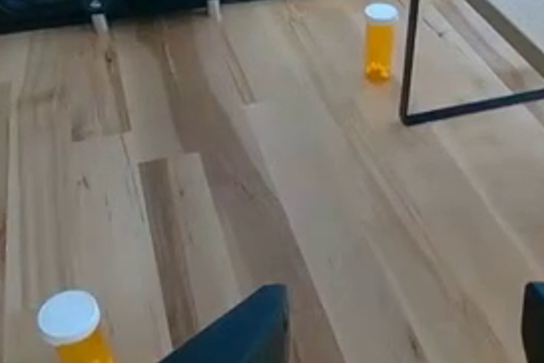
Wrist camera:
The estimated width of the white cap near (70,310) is 0.027 meters.
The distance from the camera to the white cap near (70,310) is 0.297 meters.
